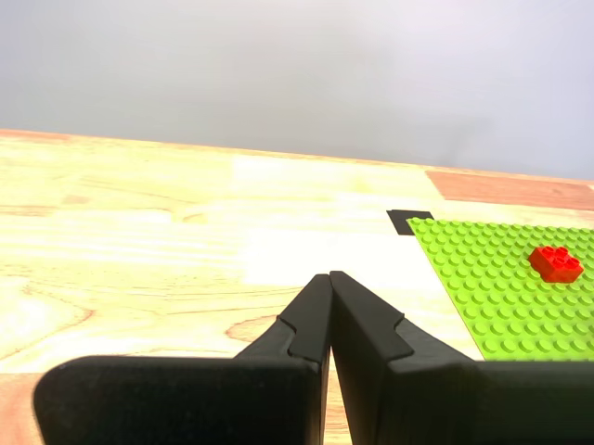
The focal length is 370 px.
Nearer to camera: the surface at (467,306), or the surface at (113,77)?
the surface at (467,306)
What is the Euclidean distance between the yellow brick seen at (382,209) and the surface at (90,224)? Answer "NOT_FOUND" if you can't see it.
NOT_FOUND
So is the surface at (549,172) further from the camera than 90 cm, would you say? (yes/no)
yes
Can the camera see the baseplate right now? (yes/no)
yes
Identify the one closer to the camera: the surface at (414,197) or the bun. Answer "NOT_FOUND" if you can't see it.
NOT_FOUND
